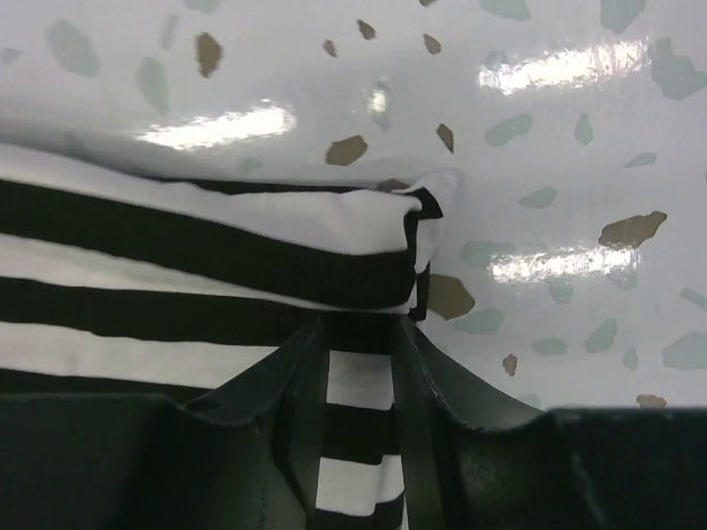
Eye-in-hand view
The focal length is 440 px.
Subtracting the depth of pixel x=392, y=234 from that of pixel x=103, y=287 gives 2.3 centimetres.
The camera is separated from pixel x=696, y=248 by 13.4 centimetres.
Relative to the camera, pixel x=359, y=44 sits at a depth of 13.1 centimetres.
